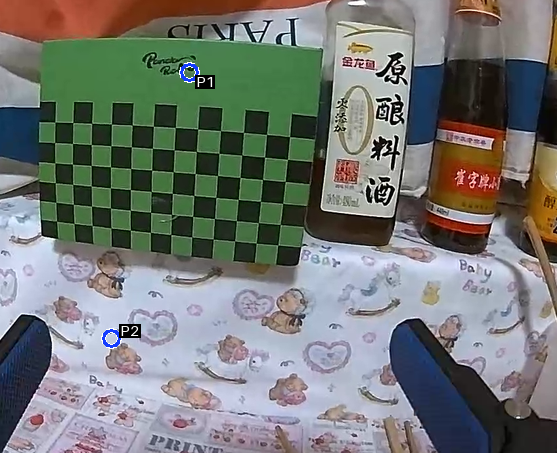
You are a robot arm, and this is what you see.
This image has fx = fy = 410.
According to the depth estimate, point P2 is 29 centimetres from the camera.
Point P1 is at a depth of 21 centimetres.
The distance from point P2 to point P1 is 21 centimetres.
